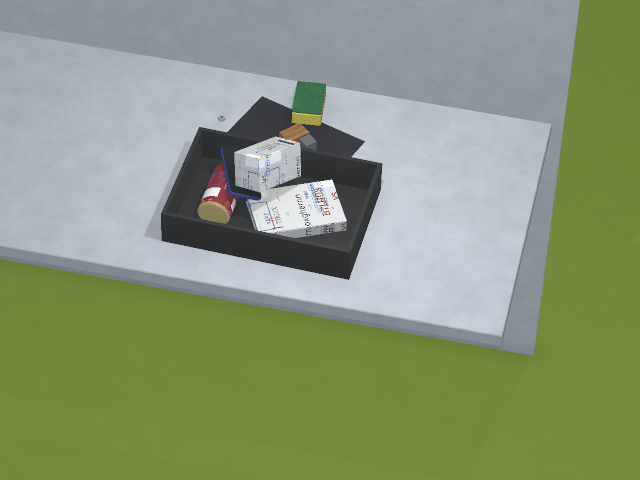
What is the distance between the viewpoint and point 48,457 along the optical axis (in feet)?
18.71

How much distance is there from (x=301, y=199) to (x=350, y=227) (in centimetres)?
11.3

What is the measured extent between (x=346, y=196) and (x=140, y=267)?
1.481ft

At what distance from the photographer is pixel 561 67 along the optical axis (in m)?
5.32

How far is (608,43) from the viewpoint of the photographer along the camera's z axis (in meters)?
6.78

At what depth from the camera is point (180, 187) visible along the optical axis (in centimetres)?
490.9

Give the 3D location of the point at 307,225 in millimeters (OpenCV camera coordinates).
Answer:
(-25, -28, 4881)

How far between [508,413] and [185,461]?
76.9cm

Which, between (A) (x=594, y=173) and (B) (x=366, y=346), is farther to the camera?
(A) (x=594, y=173)

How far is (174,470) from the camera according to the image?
568.5 centimetres

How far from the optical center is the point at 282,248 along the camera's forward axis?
4.80 metres

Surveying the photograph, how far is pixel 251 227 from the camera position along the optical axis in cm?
490.8

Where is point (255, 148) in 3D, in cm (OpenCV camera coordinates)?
(-12.6, -17.9, 486.8)

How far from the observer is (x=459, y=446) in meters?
5.76

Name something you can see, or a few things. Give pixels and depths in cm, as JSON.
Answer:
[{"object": "book", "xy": [298, 210], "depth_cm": 491.0}, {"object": "block", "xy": [294, 132], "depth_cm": 507.7}]

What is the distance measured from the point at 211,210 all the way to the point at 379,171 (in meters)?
0.34

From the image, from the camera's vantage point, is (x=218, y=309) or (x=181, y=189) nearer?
(x=181, y=189)

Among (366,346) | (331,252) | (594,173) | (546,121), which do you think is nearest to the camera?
(331,252)
